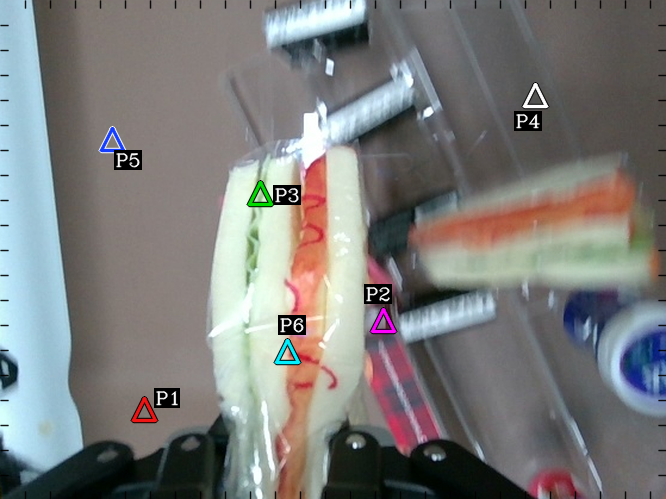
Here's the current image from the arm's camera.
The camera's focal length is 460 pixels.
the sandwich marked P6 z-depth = 130 mm.
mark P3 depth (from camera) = 160 mm.
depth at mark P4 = 450 mm.
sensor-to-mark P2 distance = 414 mm.
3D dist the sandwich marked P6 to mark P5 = 478 mm.
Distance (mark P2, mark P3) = 276 mm.
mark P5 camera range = 514 mm.
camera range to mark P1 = 575 mm.
